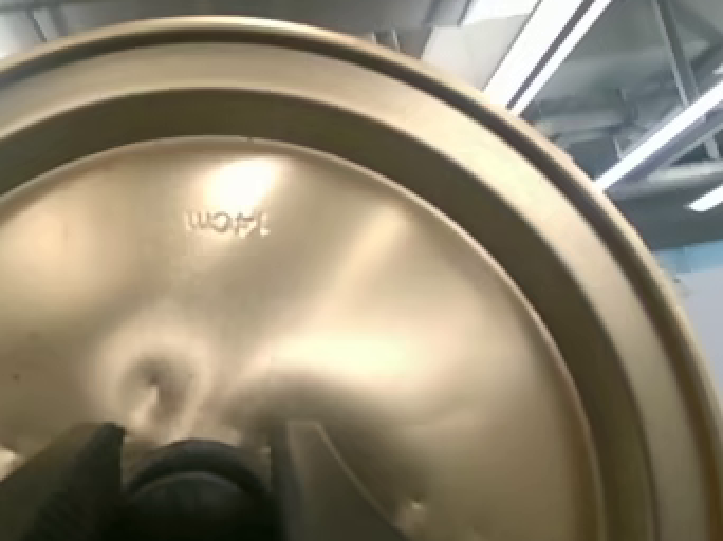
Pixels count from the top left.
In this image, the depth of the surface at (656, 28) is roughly 4.2m.
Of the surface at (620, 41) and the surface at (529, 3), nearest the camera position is the surface at (529, 3).
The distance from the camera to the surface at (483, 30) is 3.4m.
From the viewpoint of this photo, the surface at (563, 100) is 4.8m away.
